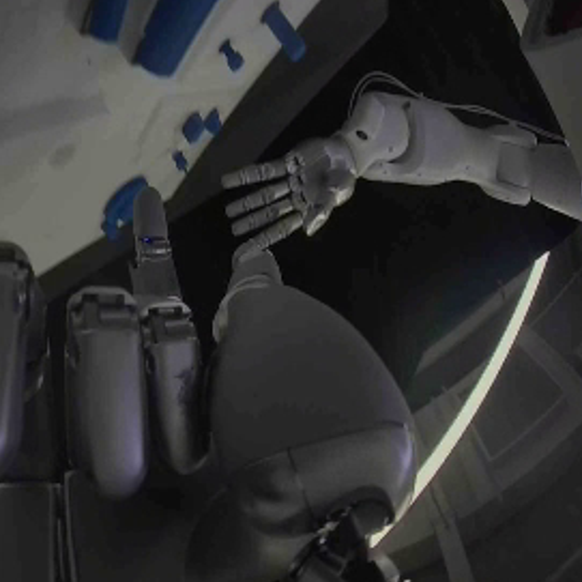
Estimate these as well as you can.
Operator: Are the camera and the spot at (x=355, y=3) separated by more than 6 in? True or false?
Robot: True
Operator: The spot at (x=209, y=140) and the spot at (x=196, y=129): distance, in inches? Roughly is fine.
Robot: 6 in
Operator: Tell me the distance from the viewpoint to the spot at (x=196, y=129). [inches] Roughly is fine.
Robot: 11 in
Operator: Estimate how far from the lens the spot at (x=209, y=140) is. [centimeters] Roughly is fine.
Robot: 40 cm
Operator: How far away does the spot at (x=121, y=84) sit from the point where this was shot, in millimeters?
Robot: 156 mm
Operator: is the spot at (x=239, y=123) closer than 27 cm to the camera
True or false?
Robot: False
